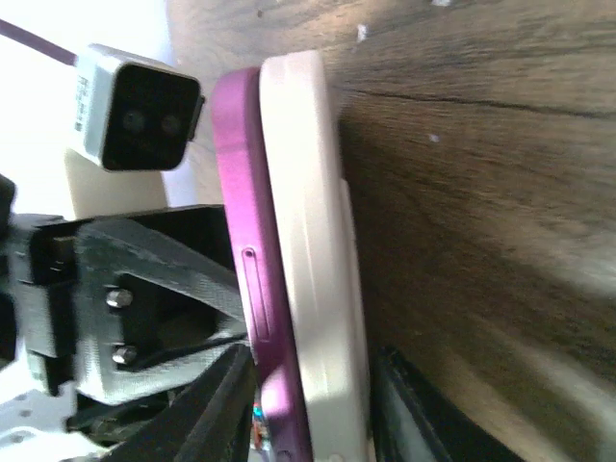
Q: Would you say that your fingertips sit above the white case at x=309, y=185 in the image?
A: no
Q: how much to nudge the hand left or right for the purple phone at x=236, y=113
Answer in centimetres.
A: left by 1.5
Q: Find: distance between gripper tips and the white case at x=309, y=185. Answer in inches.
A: 1.9
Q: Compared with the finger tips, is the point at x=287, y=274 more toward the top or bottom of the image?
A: top
